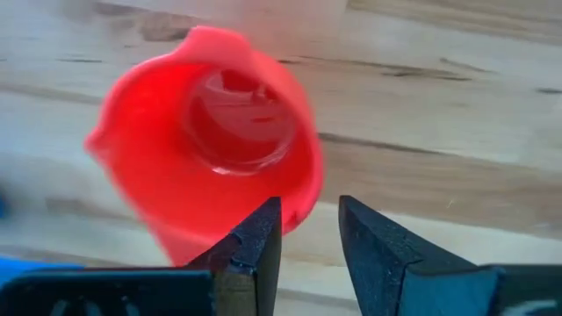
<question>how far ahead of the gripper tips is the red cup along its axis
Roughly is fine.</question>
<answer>4 centimeters</answer>
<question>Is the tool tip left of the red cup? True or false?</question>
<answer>false</answer>
